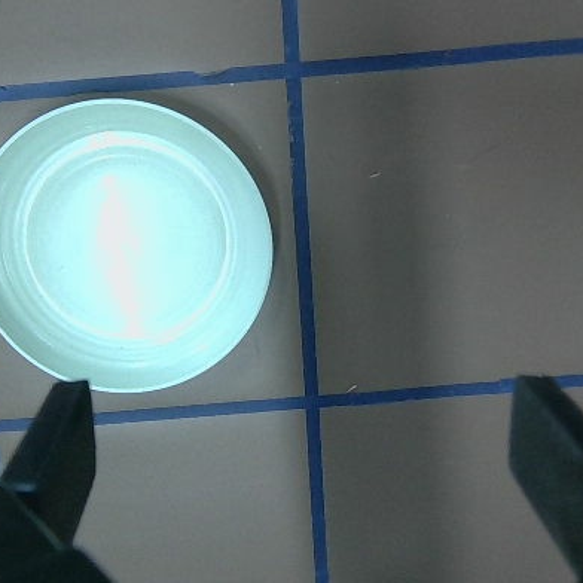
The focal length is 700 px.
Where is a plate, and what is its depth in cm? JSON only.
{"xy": [2, 241], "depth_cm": 46.0}
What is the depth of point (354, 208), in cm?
47.2
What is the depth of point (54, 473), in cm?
11.7
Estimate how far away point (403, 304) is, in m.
0.489
